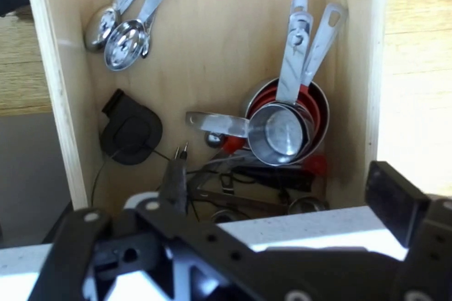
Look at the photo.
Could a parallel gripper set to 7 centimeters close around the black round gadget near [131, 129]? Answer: Yes.
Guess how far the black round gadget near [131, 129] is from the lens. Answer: About 343 millimeters.
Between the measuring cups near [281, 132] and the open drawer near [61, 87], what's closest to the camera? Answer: The open drawer.
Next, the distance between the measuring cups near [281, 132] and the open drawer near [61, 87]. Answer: About 187 millimeters.
